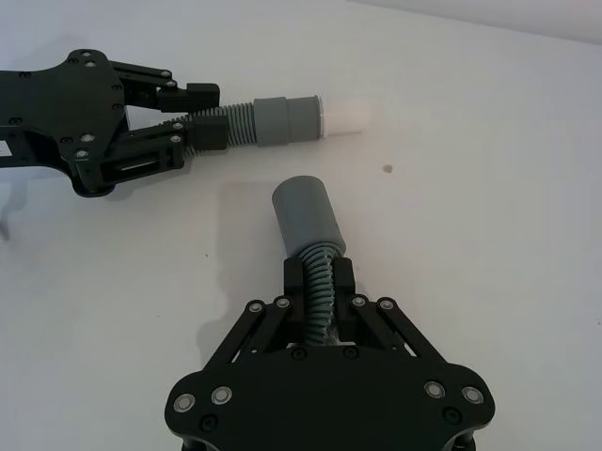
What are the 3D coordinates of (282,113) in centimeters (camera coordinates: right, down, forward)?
(-1.0, -5.7, 18.6)

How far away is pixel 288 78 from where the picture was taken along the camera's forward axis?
23.9cm

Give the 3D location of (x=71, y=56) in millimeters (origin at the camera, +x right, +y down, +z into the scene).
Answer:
(-109, -80, 173)

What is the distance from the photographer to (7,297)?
0.557ft

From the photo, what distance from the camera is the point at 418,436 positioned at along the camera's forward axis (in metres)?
0.087

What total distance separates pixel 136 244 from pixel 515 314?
0.578ft

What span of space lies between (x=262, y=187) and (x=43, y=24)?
0.729 feet

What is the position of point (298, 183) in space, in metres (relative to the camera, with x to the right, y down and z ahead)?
(-0.002, -0.020, 0.181)

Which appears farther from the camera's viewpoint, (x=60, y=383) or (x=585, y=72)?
(x=585, y=72)

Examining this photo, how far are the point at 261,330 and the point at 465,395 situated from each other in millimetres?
72

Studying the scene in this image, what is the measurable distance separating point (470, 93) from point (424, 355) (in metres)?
0.173

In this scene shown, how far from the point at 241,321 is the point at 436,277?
0.089 metres

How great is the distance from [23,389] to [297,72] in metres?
0.222

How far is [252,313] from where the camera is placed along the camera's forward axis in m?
0.145

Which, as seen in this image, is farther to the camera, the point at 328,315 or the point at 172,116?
the point at 172,116

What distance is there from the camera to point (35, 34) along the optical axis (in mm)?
261

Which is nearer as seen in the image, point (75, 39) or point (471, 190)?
point (471, 190)

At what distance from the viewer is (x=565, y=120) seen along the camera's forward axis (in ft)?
0.692

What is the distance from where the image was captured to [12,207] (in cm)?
19.2

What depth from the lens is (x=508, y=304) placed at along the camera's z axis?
15.9 centimetres

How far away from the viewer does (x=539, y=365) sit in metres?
0.148
